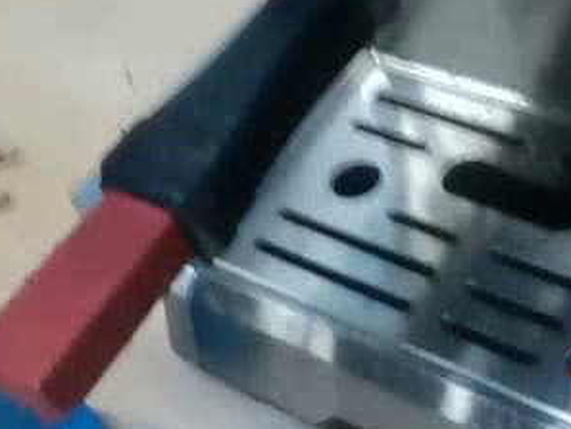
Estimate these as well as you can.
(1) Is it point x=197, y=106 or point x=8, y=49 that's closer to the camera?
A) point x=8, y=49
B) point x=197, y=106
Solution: B
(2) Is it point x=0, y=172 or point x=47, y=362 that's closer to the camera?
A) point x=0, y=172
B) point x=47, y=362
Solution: B
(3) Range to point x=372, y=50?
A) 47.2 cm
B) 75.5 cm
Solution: A
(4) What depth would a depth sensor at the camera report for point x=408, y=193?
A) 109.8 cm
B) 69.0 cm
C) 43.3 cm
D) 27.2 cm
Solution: C
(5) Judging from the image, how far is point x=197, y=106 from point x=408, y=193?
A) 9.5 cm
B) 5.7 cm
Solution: A
